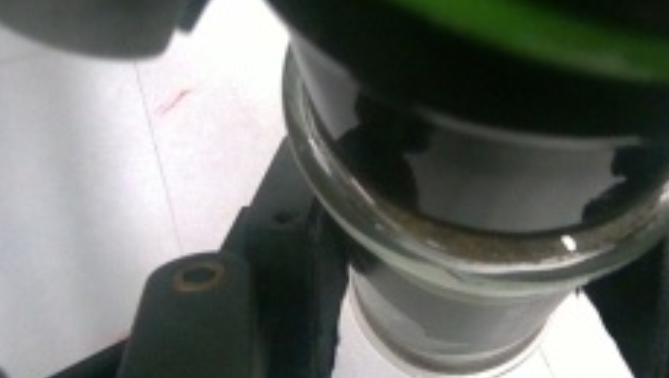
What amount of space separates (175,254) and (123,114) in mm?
57

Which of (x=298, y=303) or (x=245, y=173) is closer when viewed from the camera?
(x=298, y=303)

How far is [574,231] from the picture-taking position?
0.208 ft

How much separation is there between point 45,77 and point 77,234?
0.064m

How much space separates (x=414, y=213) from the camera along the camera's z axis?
0.065 m

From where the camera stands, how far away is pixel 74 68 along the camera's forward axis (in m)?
0.239

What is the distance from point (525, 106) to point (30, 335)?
0.198m

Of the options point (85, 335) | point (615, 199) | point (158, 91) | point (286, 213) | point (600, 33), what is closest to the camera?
point (600, 33)

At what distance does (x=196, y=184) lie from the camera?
217 mm

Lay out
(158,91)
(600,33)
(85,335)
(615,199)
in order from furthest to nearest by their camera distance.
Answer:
1. (158,91)
2. (85,335)
3. (615,199)
4. (600,33)

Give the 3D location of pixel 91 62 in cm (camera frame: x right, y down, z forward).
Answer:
(-8.8, -4.7, 23.9)

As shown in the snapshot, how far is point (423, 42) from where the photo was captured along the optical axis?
40 millimetres

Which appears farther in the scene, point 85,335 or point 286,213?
point 85,335

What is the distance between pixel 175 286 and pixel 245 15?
187 mm

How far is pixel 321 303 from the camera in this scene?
7.9cm

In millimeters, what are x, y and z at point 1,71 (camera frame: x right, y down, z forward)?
(-121, -44, 242)

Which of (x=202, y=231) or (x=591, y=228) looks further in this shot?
(x=202, y=231)

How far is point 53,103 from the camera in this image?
9.22 inches

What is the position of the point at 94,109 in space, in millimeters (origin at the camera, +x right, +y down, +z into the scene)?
(-84, -29, 232)

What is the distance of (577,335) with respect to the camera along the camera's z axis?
7.27 inches

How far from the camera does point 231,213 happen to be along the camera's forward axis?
0.212 metres

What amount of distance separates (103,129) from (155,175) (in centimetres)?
2.8

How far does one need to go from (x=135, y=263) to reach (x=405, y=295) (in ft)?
0.462
